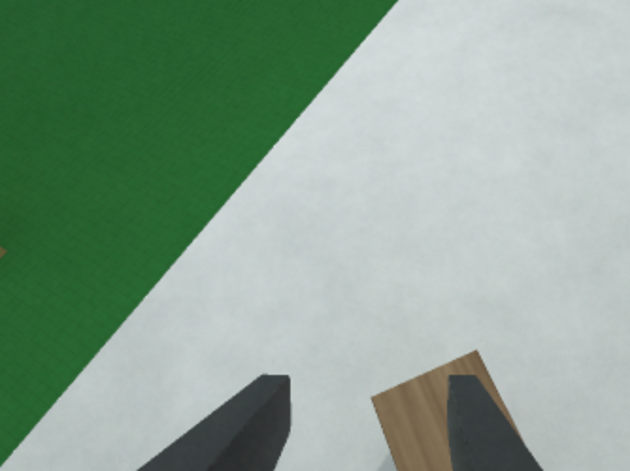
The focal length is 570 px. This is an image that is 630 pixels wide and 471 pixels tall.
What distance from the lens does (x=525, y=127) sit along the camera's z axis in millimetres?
356

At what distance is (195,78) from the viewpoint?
5.613 feet

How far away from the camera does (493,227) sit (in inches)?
12.75

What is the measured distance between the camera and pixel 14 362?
1.34 metres

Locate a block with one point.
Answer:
(427,441)

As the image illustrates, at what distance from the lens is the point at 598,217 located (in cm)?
30.7

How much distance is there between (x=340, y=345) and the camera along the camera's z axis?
31.3cm
